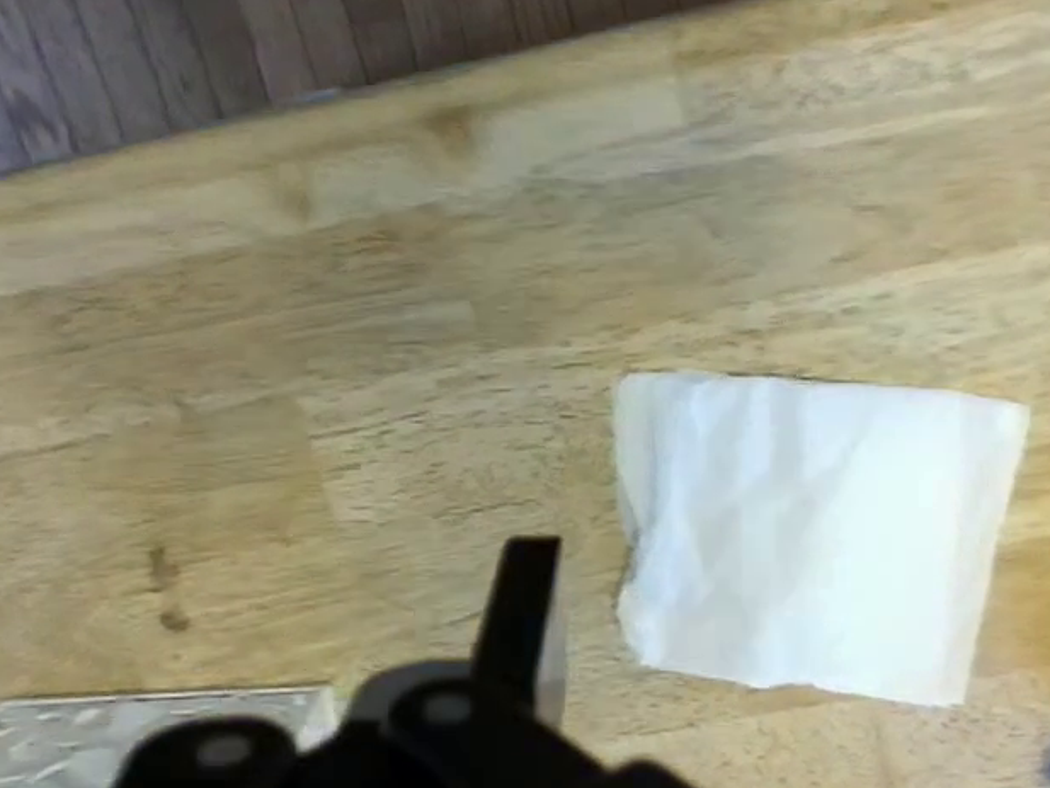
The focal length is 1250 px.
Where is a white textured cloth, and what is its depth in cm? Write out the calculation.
Location: (816, 491)
Edges: (623, 516), (993, 553)
Size in the image = √((993 − 623)² + (553 − 516)²) = 372 px
Real size ≈ 15.8 cm
Depth = focal length × real size / size in the image = 1250 × 15.8 / 372 = 53.1 cm
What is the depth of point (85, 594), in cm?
54.7
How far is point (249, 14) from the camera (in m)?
1.218
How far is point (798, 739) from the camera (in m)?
0.575
